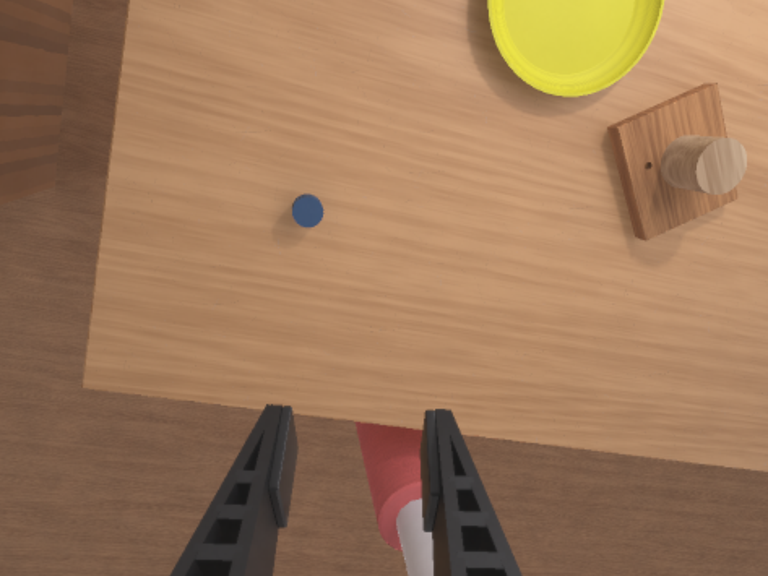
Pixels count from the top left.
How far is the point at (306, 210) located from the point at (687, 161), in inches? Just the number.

13.2

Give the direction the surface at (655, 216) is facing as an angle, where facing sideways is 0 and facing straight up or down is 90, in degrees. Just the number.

90

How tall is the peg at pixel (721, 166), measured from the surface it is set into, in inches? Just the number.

1.8

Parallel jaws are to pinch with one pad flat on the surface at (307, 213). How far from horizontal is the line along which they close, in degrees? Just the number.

90

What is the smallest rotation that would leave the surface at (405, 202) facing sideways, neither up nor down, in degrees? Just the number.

90

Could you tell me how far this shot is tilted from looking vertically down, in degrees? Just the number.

21

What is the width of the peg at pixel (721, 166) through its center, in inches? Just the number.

1.9

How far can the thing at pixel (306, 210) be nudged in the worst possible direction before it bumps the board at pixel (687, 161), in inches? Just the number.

10.8

